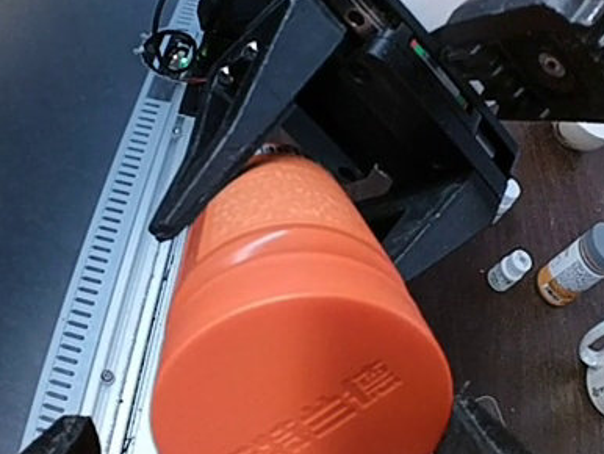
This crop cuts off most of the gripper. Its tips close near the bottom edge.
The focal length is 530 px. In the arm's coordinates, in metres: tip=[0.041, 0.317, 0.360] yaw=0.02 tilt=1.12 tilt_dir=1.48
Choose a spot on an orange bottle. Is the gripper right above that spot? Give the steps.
Orange bottle: at (304, 390)
Where the gripper would land: (266, 435)
Gap right in the picture: about 0.001 m
Gap up in the picture: about 0.004 m
Picture right, in the arm's axes = (cos(yaw), sin(yaw)) = (cos(0.02), sin(0.02)) = (1.000, 0.020)
Picture up, in the arm's axes = (-sin(yaw), cos(yaw)) = (-0.020, 1.000)
Move = gap right * picture right + gap up * picture up = 0.001 * (1.000, 0.020) + 0.004 * (-0.020, 1.000) = (0.001, 0.004) m
Goal = tip + move = (0.041, 0.317) + (0.001, 0.004) = (0.042, 0.321) m
Length of the move = sqrt(0.001^2 + 0.004^2) = 0.004 m
Lined up (within 0.02 m)? 0.004 < 0.02, so yes
